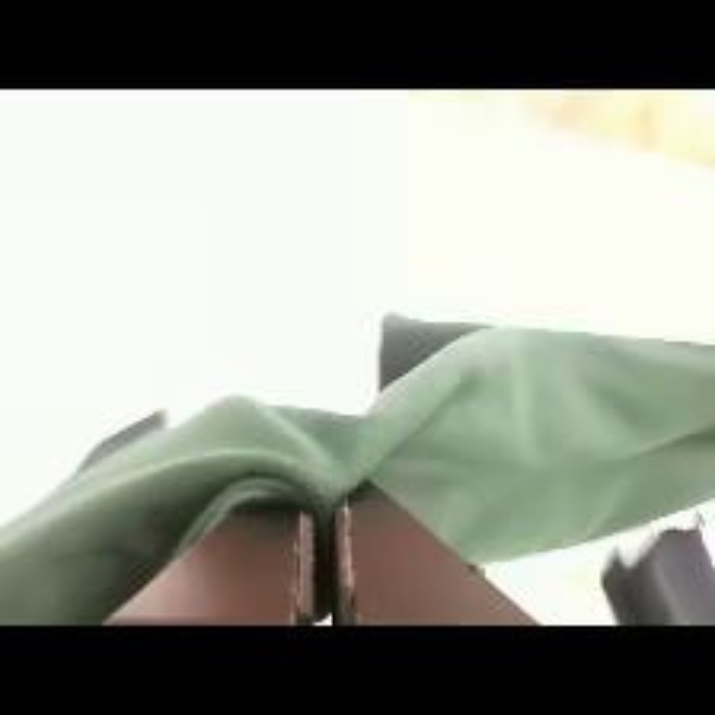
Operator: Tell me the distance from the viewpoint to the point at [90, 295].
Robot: 52.1 cm, roughly.
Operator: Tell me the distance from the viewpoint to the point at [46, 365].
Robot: 49.0 cm, roughly.
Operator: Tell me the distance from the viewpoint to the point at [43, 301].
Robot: 50.1 cm, roughly.
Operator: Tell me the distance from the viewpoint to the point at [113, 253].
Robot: 53.4 cm, roughly.
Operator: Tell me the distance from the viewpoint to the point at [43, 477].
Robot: 46.3 cm, roughly.
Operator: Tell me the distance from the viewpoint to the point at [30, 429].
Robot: 46.9 cm, roughly.
